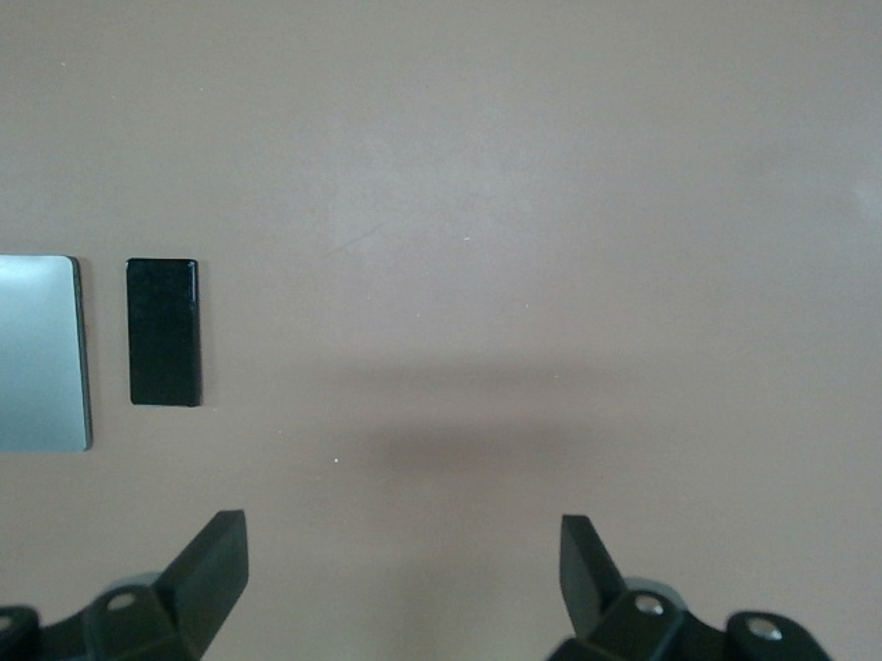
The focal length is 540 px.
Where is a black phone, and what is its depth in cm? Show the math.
Location: (160, 285)
Edges: (161, 260), (166, 406)
Span in pixels = √((166 - 161)² + (406 - 260)²) = 146 px
Actual span ≈ 15.6 cm
Depth = focal length · actual span / span in pixels = 540 · 15.6 / 146 = 57.7 cm
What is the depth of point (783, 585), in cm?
60.5
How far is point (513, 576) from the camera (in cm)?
60.2
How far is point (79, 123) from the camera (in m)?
0.54
